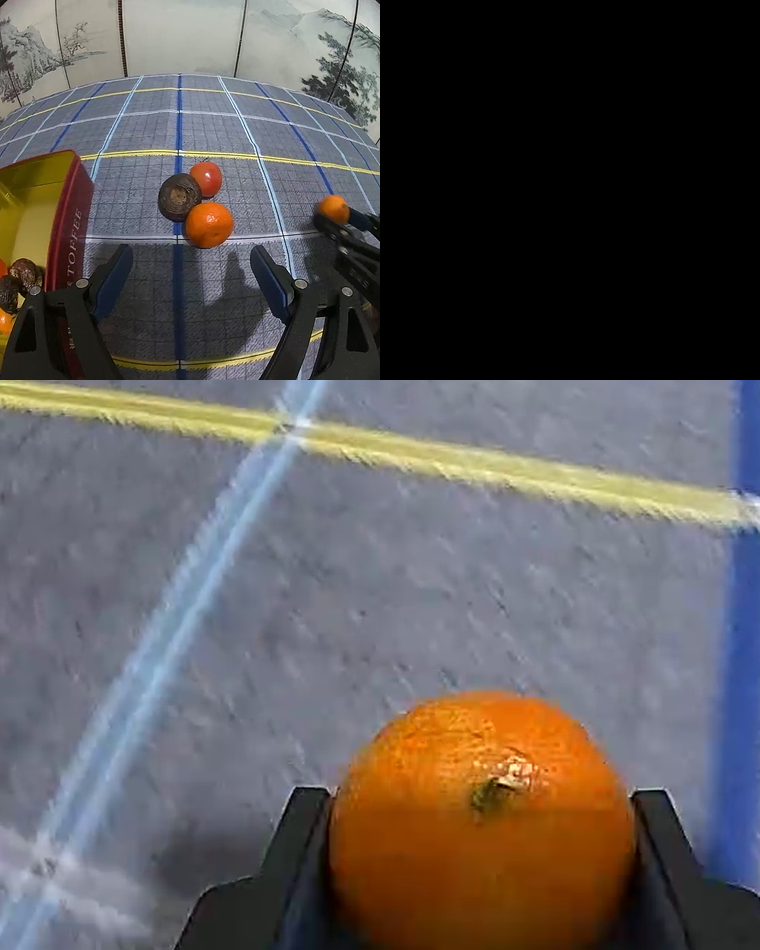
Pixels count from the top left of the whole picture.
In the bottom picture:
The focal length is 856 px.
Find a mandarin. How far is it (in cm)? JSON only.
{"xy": [484, 837], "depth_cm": 9.6}
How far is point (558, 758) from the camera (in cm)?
10.1
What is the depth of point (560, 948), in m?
0.098
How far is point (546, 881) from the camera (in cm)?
9.6
